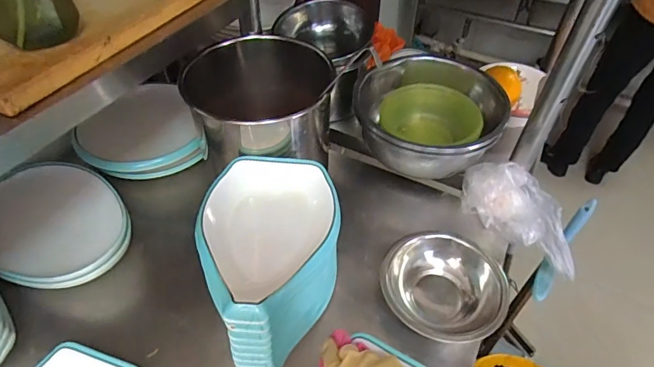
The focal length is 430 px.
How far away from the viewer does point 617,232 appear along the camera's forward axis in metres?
1.856

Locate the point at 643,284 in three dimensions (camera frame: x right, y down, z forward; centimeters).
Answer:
(129.4, 41.2, 175.0)

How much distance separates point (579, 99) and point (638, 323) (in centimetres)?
98.1

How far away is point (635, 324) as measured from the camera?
5.511ft

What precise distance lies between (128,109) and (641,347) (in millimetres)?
1947

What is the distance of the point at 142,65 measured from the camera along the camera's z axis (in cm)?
64.0

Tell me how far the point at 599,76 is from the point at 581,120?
0.715 ft

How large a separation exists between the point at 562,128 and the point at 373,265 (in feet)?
5.871

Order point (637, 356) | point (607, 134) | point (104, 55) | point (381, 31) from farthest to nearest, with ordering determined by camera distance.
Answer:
point (607, 134)
point (637, 356)
point (381, 31)
point (104, 55)

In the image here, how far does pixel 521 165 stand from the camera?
0.699 m

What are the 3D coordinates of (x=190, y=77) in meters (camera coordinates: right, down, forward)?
(-0.199, -0.156, 0.627)

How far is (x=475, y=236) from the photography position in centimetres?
73.0

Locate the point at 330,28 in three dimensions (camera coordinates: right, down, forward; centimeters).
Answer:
(0.6, -31.1, 86.1)

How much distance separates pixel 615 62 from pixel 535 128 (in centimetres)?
151.1

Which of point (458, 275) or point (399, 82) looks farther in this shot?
point (399, 82)

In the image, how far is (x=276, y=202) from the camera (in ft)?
1.865

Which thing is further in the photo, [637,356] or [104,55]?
[637,356]

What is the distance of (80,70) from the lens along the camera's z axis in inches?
18.79

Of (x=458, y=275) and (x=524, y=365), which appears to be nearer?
(x=458, y=275)

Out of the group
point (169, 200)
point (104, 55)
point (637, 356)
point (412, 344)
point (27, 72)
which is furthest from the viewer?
point (637, 356)

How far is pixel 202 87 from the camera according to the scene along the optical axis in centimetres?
64.5

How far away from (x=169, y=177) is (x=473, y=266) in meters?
0.530

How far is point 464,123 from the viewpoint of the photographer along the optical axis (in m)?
0.781
